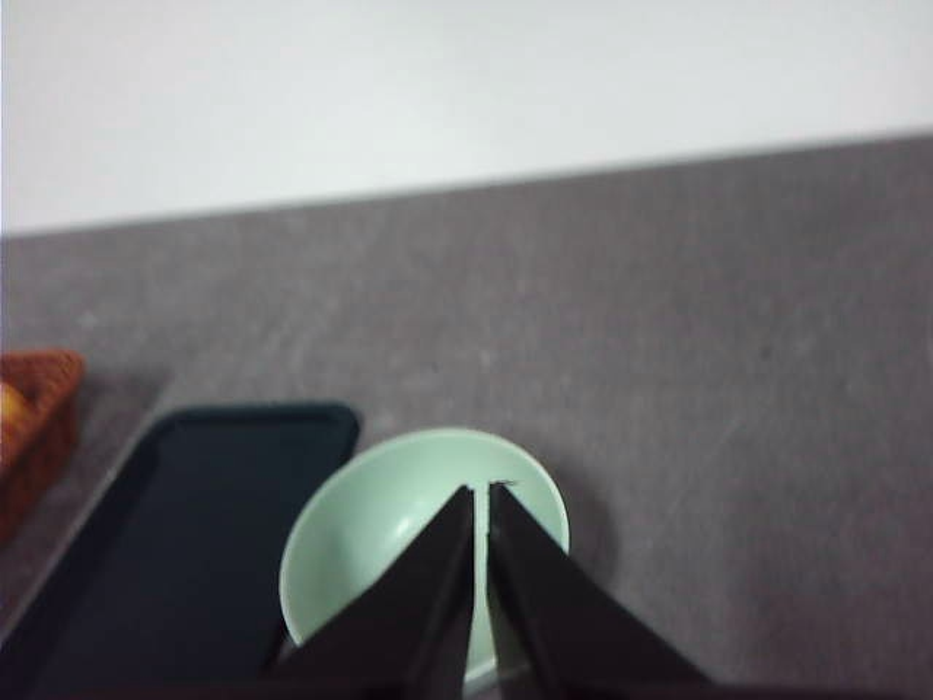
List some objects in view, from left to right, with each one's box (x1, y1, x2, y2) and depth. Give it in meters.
1. brown woven basket: [0, 349, 85, 544], 0.437 m
2. yellow fruit: [0, 382, 32, 433], 0.440 m
3. black tray: [0, 404, 359, 700], 0.384 m
4. light green bowl: [280, 427, 569, 693], 0.364 m

